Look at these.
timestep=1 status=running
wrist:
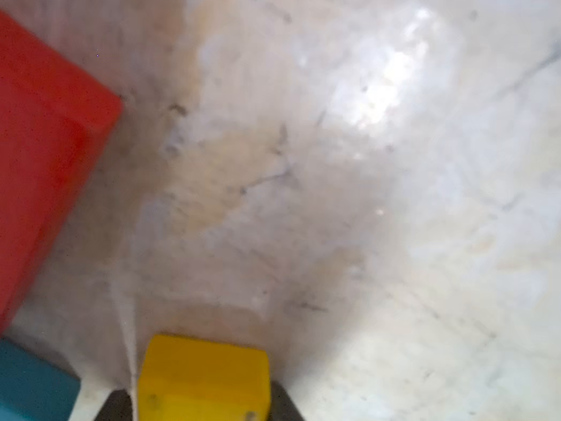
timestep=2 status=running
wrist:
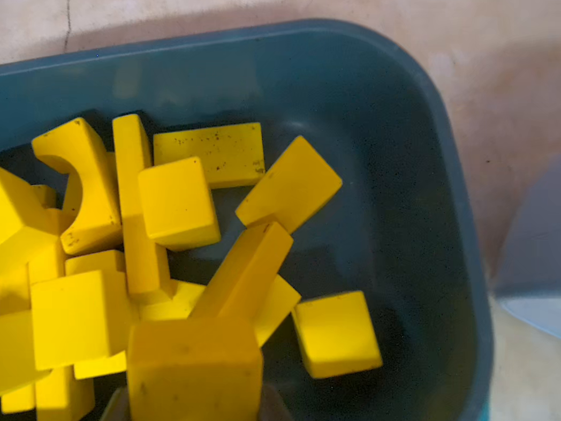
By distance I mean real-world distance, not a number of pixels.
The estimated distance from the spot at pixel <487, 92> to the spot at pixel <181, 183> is 17.9 centimeters.
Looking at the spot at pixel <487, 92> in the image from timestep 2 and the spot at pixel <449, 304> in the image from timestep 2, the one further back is the spot at pixel <487, 92> in the image from timestep 2.
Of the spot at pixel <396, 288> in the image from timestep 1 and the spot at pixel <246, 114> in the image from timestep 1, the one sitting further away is the spot at pixel <396, 288> in the image from timestep 1.
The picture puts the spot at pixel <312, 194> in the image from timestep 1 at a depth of 7.0 centimeters.
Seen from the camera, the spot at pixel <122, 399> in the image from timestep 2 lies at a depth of 8.1 centimeters.
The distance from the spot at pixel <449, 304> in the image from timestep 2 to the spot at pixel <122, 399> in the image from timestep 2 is 12.5 centimeters.
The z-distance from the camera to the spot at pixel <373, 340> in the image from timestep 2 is 16.5 centimeters.
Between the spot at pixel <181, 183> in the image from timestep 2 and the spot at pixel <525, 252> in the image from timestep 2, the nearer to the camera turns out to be the spot at pixel <181, 183> in the image from timestep 2.
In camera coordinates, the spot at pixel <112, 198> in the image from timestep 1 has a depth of 6.5 centimeters.
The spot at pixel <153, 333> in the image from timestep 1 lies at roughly 8.3 centimeters from the camera.
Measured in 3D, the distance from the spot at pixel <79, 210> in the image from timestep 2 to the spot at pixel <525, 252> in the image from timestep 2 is 20.3 centimeters.
